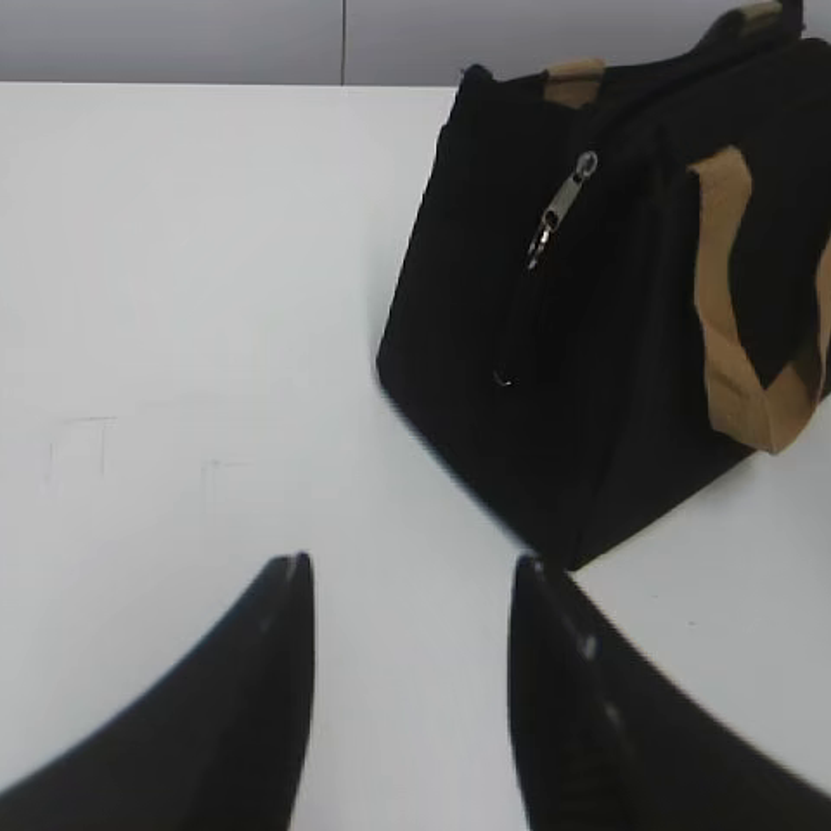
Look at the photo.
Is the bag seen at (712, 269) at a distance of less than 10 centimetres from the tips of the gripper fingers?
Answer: No
